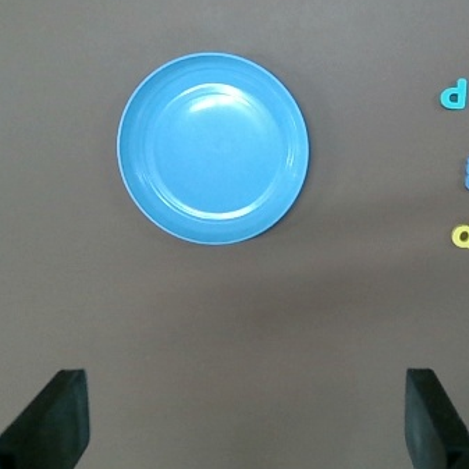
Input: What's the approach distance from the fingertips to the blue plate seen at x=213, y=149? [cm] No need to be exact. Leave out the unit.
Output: 41
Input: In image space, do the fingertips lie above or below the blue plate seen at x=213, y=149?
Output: below
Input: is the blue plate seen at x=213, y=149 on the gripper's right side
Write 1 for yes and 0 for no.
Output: 0
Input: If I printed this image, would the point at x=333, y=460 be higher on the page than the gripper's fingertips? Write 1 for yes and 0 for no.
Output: 0
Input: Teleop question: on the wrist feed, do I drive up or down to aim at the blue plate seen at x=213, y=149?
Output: up
